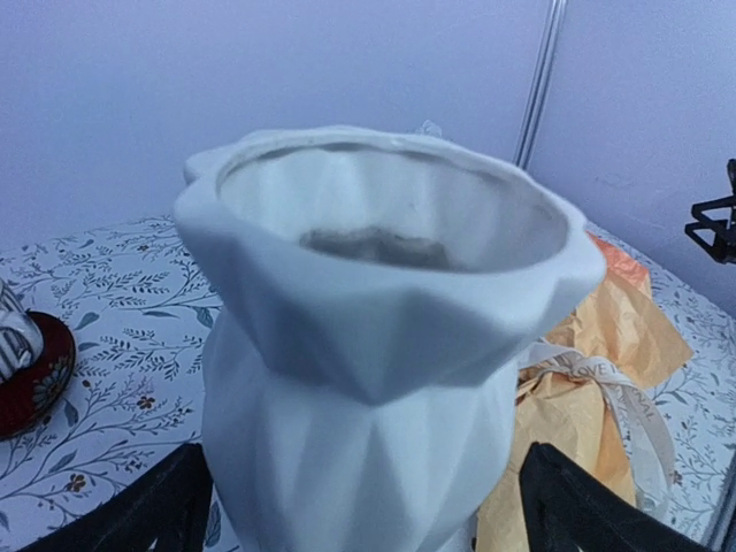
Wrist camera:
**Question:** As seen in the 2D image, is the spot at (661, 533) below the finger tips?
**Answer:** Yes.

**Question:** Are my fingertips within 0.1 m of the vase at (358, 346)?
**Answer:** Yes.

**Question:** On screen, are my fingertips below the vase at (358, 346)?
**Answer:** Yes.

